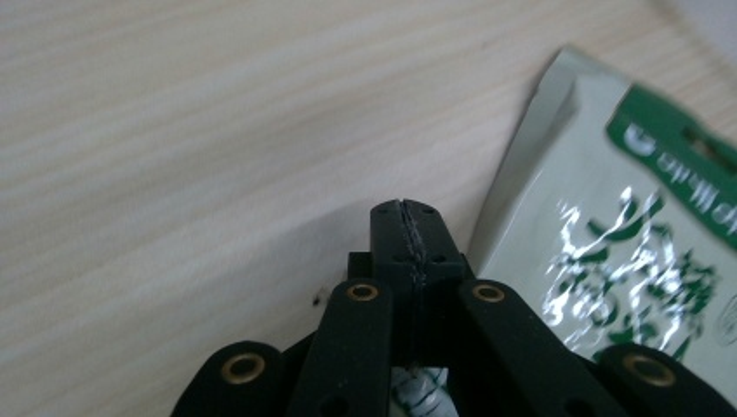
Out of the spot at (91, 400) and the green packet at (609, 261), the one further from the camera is the green packet at (609, 261).
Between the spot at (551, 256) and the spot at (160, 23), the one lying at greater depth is the spot at (160, 23).
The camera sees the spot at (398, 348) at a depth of 0.080 meters.
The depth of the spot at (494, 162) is 0.136 meters.
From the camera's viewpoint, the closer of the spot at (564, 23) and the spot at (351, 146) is the spot at (351, 146).
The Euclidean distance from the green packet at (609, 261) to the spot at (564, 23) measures 0.104 meters.
